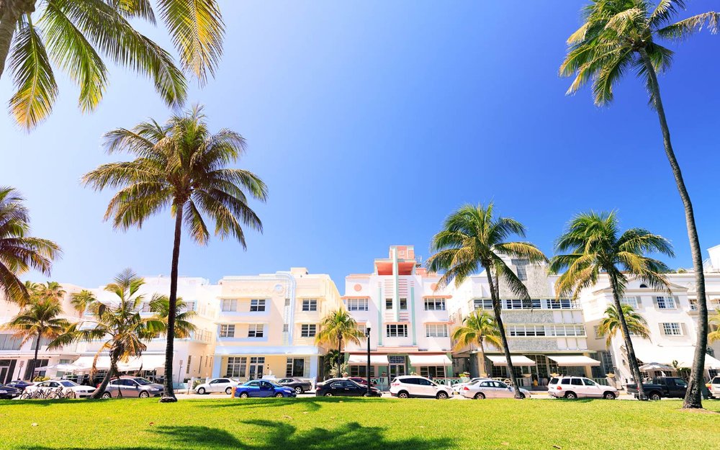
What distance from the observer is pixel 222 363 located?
4034 cm

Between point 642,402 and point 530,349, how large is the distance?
21976 millimetres

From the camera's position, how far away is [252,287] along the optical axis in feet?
142

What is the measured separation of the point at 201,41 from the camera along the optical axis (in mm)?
8258

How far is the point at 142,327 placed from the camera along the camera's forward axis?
76.6 ft

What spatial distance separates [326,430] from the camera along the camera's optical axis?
33.8ft

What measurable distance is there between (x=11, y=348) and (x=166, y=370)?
37.7 meters

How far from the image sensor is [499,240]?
83.9 feet

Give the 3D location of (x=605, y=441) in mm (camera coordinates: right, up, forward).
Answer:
(5793, -5104, 9492)

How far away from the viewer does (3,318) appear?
143 feet

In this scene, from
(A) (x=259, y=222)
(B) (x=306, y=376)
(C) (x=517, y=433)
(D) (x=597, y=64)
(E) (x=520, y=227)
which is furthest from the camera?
(B) (x=306, y=376)

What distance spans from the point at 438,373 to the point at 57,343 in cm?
3197

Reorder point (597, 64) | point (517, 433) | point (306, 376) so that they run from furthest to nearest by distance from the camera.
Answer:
point (306, 376) → point (597, 64) → point (517, 433)

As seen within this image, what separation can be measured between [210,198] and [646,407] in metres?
20.9

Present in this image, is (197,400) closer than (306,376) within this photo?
Yes

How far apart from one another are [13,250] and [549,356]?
4309 cm

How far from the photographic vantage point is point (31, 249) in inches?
860

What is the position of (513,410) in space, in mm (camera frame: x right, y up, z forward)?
(5641, -6849, 14812)

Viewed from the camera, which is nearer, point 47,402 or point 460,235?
point 47,402

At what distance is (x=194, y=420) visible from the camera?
11523 mm

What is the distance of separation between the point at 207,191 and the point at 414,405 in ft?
46.2

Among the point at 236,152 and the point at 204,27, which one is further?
the point at 236,152

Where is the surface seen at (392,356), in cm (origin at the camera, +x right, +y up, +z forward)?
(326, -1339, 4081)
